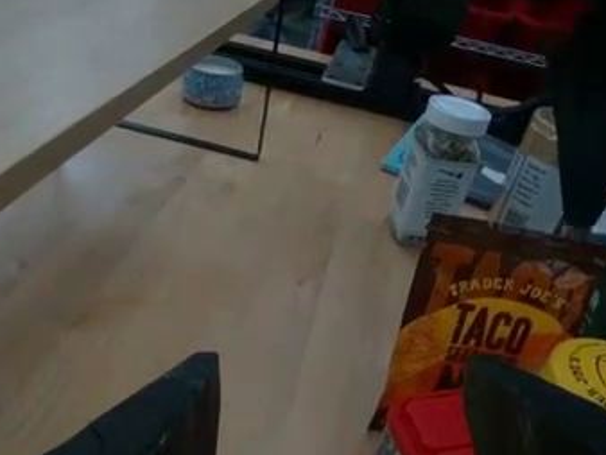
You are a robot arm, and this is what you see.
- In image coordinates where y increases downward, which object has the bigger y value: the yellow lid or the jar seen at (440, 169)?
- the yellow lid
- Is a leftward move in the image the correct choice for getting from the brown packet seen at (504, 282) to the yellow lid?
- no
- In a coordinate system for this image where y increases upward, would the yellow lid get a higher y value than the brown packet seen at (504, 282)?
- no
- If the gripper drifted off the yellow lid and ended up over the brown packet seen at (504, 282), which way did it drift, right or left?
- left
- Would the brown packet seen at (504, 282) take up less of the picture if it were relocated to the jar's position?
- yes
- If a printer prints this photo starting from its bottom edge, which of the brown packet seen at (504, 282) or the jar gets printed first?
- the brown packet
